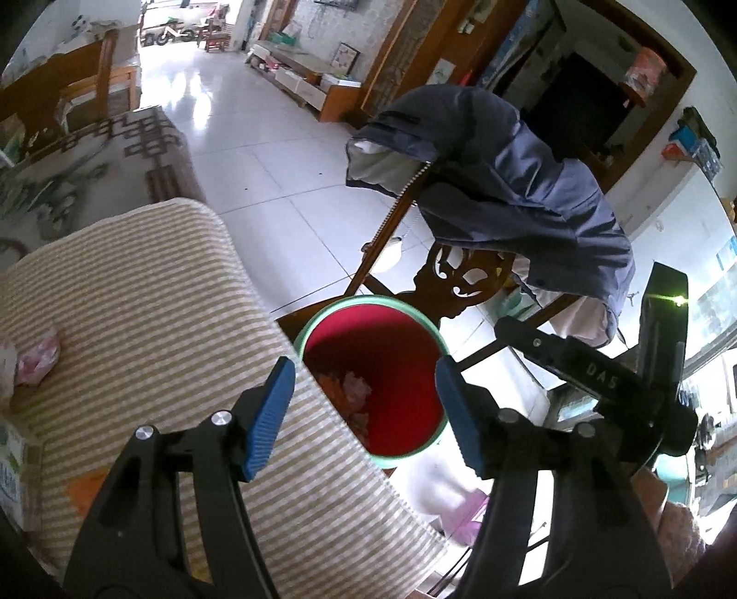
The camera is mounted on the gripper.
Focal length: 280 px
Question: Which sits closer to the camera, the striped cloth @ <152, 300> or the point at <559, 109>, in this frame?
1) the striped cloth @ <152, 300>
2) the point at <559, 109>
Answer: 1

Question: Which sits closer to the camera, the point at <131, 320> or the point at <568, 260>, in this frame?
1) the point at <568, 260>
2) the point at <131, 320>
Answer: 2

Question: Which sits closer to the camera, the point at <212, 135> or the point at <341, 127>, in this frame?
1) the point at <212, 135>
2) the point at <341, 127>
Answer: 1

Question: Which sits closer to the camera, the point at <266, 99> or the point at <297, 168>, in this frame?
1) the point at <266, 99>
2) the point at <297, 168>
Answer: 2

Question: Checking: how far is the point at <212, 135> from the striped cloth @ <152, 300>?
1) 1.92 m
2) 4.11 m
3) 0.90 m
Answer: 1

